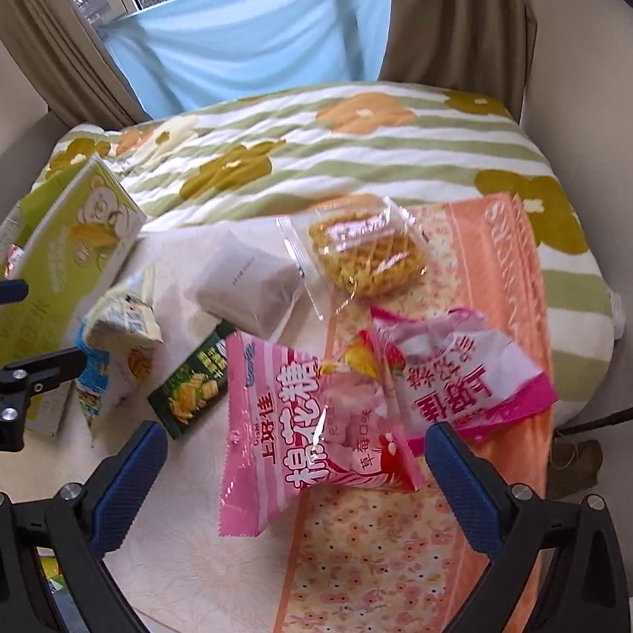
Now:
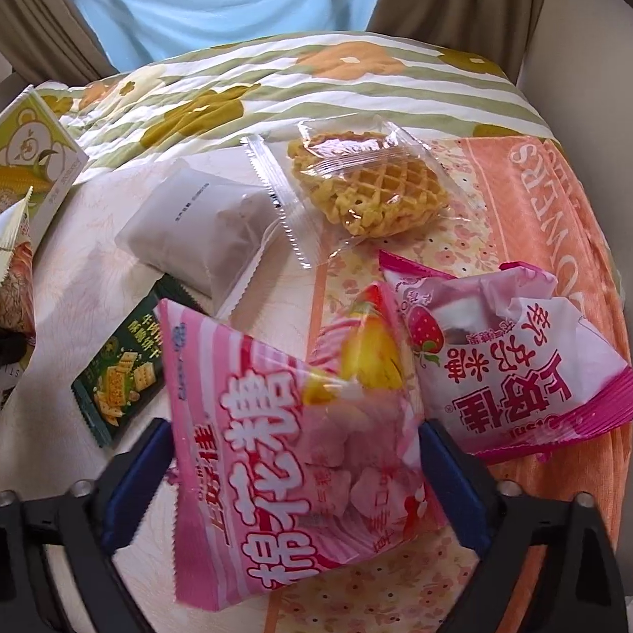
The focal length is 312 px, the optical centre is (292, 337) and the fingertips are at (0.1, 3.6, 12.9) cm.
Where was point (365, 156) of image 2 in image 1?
[362, 237]
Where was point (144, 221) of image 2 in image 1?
[208, 282]
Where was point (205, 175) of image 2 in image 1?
[251, 248]
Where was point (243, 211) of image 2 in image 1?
[279, 279]
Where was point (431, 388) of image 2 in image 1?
[401, 394]
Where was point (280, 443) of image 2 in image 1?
[308, 395]
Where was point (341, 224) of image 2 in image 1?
[345, 288]
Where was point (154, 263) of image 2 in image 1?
[214, 311]
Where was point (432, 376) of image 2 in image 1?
[401, 386]
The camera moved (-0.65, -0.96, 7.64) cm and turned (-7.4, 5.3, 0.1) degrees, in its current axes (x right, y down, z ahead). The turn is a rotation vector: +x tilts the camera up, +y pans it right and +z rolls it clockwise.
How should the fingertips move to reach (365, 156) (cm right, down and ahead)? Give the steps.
Match in image 1: (362, 237)
Lens distortion: too large to triangulate
Estimated depth ≈ 14.8 cm
Right of the camera ≈ 4.0 cm
Down from the camera ≈ -10.0 cm
Offset = (right, down, depth) - fingertips = (4.0, -10.0, 14.8) - (0.1, 3.6, 12.9) = (3.9, -13.6, 1.9) cm
Between the fingers? no
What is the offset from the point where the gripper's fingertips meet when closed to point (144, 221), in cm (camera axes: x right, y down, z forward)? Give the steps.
Match in image 1: (208, 282)
Lens distortion: too large to triangulate
Estimated depth ≈ 15.7 cm
Right of the camera ≈ -8.6 cm
Down from the camera ≈ -6.7 cm
Offset = (right, down, depth) - fingertips = (-8.6, -6.7, 15.7) - (0.1, 3.6, 12.9) = (-8.7, -10.3, 2.8) cm
Between the fingers? no
